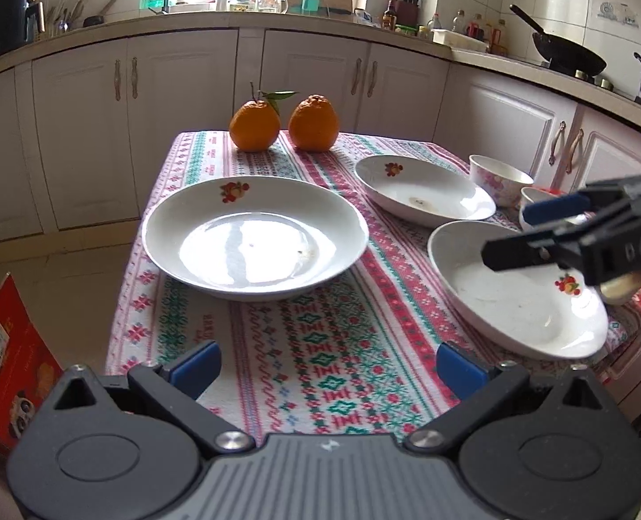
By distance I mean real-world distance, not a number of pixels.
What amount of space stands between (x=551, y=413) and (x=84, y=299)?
121.3 centimetres

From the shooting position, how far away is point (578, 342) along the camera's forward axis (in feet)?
0.663

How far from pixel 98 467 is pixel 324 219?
0.906 feet

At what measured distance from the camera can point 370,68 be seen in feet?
3.461

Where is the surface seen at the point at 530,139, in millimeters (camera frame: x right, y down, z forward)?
(655, -382, 836)

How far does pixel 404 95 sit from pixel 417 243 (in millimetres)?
1075

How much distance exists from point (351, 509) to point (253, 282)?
20.3cm

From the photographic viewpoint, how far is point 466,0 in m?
1.119

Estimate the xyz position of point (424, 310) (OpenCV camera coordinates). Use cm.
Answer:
(7.8, 3.9, 24.0)

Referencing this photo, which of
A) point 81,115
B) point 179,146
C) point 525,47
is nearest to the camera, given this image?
point 179,146

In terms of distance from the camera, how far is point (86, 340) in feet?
2.594

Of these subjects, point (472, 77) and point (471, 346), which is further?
point (472, 77)

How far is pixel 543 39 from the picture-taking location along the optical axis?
766mm

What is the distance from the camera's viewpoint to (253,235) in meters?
0.286

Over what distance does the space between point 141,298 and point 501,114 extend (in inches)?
45.61

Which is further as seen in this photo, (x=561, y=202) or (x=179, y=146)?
(x=179, y=146)

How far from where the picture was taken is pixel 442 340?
0.217 meters

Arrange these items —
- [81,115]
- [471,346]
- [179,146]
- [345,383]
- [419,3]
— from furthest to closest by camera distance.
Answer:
1. [419,3]
2. [81,115]
3. [179,146]
4. [471,346]
5. [345,383]

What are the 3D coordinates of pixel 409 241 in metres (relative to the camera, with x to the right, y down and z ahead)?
(0.087, -0.018, 0.318)

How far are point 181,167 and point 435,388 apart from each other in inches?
15.65

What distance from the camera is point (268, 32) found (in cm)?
87.7

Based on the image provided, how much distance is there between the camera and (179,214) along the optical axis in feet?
0.885

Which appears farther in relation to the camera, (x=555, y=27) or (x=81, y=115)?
(x=555, y=27)
